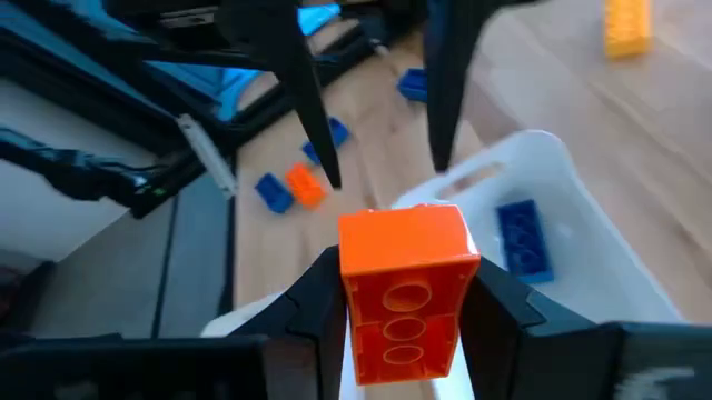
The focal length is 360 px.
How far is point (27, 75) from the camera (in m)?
2.03
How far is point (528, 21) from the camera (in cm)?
41.8
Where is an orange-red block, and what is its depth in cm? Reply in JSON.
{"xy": [406, 291], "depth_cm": 8.6}
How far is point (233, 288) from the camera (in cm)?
47.8
